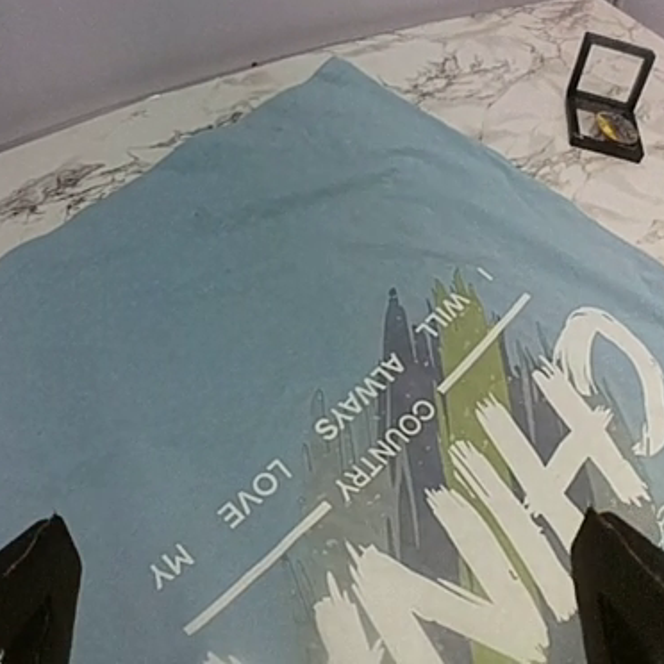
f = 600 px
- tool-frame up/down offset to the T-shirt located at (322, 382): down 12.1 cm
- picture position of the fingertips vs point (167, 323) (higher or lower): lower
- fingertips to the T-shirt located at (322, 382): 24.1 cm
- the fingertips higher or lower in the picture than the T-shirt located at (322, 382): lower
